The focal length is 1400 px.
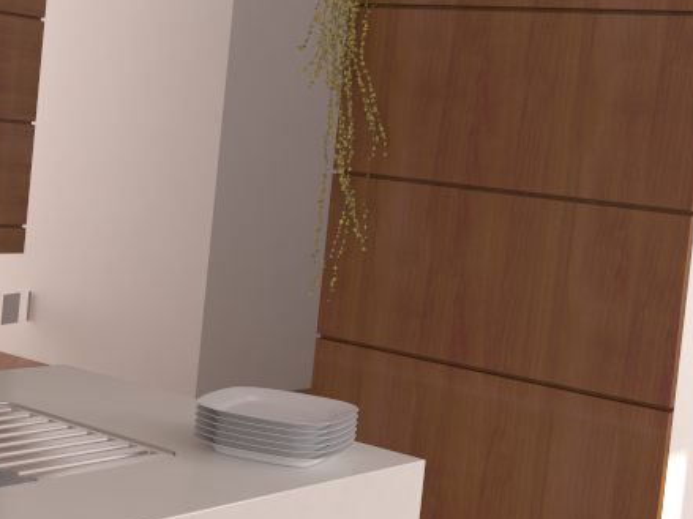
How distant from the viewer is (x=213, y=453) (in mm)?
2084

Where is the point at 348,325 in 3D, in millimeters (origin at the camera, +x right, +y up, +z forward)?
(2, -157, 3346)

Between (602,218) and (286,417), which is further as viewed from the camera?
(602,218)

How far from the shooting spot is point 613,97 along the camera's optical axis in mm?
2945

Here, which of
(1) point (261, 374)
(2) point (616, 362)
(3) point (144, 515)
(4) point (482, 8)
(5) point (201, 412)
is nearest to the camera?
(3) point (144, 515)

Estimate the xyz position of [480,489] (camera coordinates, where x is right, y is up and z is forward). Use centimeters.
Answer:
(29, -51, 314)

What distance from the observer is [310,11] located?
20.4 ft

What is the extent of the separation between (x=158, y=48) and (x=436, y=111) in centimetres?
307

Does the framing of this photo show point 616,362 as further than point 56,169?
No

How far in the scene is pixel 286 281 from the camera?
6.33 metres

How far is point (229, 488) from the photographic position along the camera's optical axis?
6.23 feet

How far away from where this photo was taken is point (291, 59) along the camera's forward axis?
242 inches

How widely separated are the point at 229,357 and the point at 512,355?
10.2 ft

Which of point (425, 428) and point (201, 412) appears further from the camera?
point (425, 428)

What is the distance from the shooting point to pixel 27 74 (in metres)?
4.46

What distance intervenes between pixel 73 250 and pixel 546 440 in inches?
147

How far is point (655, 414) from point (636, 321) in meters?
0.19

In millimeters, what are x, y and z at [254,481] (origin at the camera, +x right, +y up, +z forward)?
(-127, -307, 1946)

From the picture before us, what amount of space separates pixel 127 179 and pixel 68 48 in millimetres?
722

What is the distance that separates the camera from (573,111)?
9.83ft

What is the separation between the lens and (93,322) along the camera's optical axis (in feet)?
20.6

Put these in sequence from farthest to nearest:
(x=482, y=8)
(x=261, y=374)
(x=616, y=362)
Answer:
(x=261, y=374)
(x=482, y=8)
(x=616, y=362)

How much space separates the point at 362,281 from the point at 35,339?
354 centimetres
